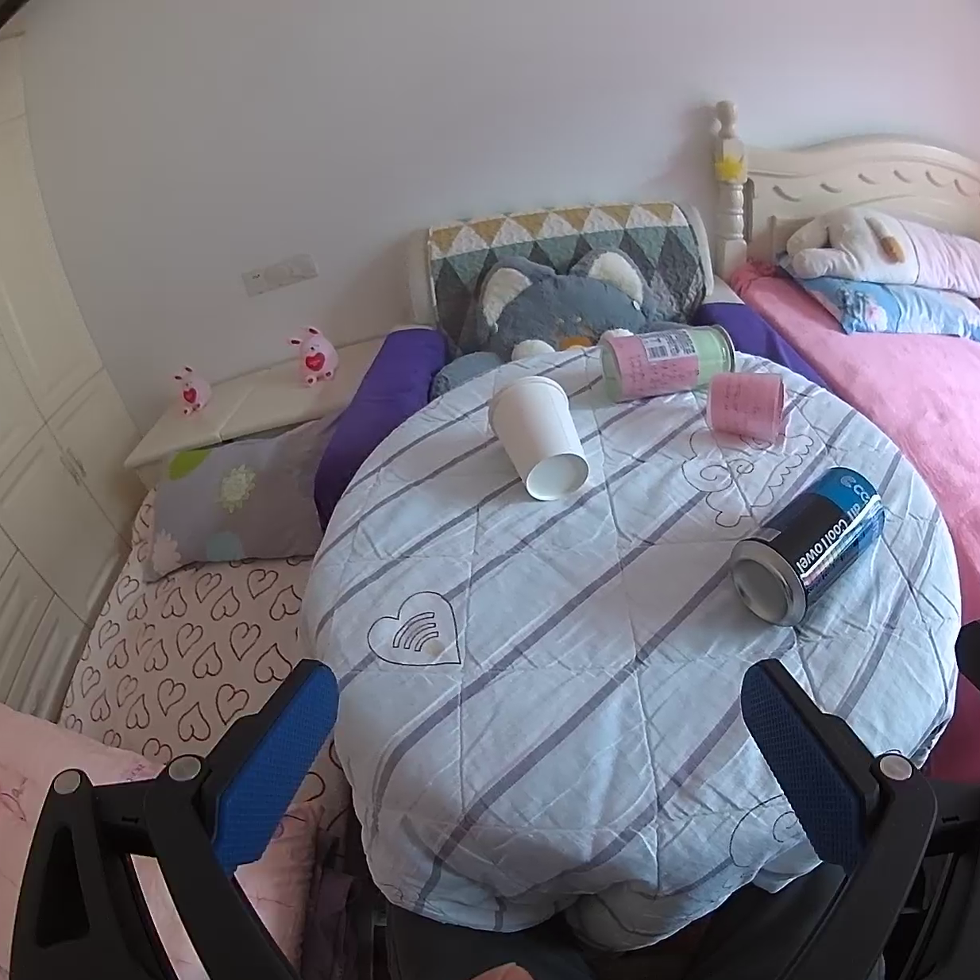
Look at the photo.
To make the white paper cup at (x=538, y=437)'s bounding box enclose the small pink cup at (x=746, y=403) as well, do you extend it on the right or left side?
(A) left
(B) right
(B)

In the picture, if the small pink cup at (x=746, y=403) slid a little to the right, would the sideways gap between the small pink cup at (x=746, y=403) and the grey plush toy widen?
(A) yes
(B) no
(A)

